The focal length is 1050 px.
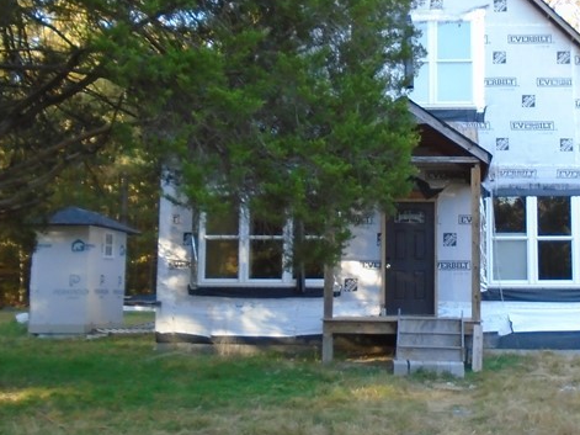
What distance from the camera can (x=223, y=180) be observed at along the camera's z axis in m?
11.2

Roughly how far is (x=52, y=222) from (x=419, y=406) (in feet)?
44.2

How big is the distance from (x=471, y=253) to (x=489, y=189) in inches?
58.8

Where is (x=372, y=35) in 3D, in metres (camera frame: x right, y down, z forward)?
(0.96, -2.13, 12.18)

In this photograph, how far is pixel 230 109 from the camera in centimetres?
1062

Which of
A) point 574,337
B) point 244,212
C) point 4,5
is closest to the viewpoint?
point 4,5

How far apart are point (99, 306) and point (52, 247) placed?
1.79m

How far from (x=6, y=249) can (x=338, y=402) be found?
24.7m

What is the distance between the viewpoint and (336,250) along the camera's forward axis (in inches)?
494

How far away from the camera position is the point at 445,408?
12.3 metres

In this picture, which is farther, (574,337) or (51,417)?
(574,337)

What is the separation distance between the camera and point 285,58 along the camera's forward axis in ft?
36.0

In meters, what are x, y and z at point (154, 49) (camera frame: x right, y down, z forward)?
(-1.40, -1.75, 11.14)

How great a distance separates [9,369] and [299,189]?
6.96 meters

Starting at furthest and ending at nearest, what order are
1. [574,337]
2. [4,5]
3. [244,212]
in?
[574,337] > [244,212] > [4,5]

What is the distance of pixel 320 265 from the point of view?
14.5m

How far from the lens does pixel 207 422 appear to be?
11285 mm

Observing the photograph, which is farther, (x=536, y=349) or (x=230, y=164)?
(x=536, y=349)

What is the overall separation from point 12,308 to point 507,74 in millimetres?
25581

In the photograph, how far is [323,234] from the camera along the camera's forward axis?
12245mm

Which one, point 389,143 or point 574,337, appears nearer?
point 389,143

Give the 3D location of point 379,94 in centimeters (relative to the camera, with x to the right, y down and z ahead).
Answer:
(103, -142, 1203)

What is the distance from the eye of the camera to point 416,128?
15.2 meters
